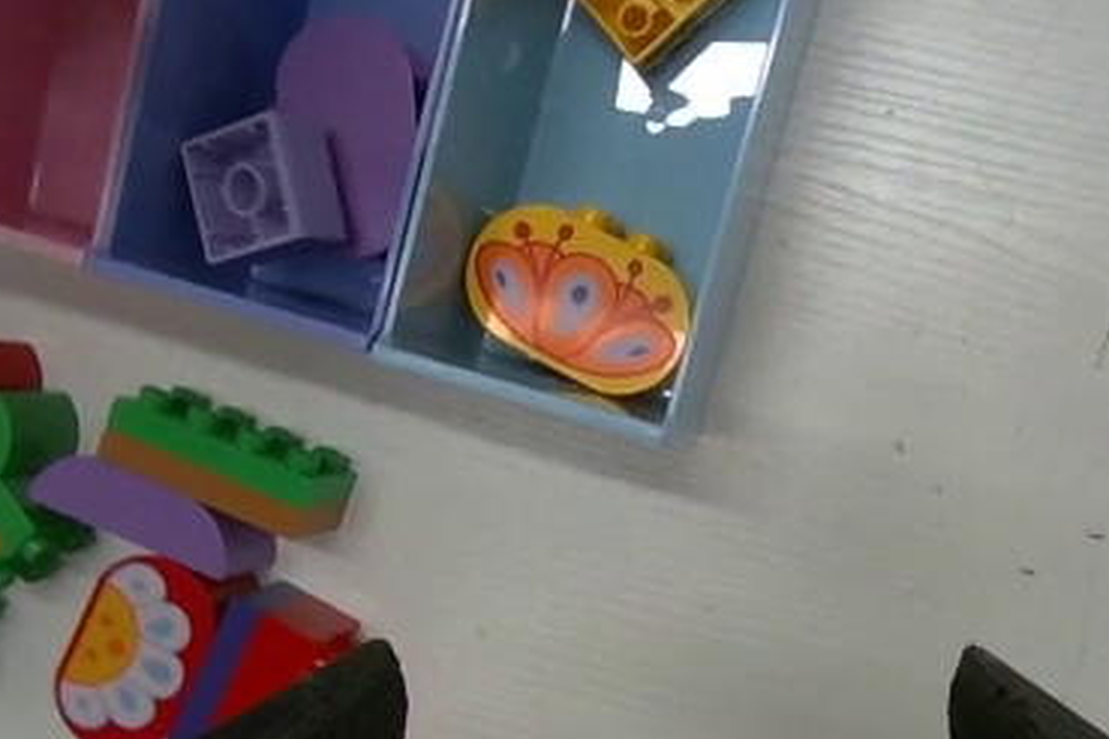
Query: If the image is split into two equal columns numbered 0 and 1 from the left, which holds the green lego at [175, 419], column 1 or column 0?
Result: column 0
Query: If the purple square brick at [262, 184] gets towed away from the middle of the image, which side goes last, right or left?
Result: right
